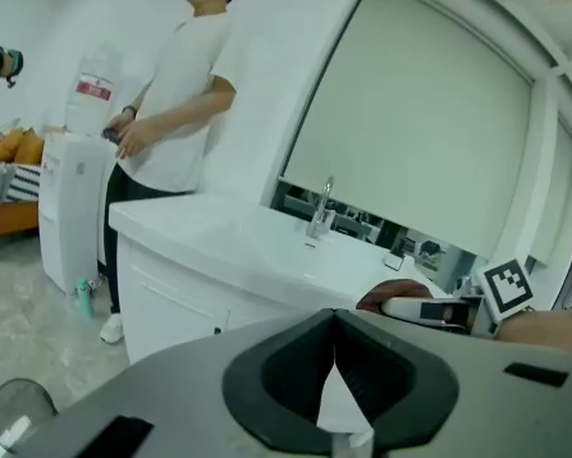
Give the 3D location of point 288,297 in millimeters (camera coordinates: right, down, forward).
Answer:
(2, 135, 377)

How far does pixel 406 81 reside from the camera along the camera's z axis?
783 mm

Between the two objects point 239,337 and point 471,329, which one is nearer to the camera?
point 239,337

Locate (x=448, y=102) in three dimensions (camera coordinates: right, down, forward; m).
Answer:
(0.930, -0.763, 0.755)

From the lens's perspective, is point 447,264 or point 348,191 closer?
point 348,191

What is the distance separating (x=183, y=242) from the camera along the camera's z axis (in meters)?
0.39

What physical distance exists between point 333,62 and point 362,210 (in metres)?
0.87

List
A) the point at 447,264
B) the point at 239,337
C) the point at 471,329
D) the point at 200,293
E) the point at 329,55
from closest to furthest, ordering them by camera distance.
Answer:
the point at 239,337
the point at 471,329
the point at 200,293
the point at 329,55
the point at 447,264

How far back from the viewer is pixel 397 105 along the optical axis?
829 millimetres

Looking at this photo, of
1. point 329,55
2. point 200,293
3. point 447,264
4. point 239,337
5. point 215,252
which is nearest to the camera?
point 239,337

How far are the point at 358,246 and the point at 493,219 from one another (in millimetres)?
1051

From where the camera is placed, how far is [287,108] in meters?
0.77

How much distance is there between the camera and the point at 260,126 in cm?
79.9

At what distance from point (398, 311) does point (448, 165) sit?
1.13 m

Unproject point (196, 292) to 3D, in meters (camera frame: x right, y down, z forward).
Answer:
(-0.214, 0.149, 0.448)

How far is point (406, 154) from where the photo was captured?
2.888ft

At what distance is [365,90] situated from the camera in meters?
0.84

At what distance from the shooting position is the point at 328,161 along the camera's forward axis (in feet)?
3.17

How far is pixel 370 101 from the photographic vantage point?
85.4 centimetres

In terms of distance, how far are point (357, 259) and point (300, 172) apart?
0.55 meters

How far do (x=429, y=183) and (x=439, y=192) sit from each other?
0.09 meters

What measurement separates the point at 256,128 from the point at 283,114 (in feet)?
0.44

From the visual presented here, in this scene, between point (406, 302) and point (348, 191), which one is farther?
point (348, 191)
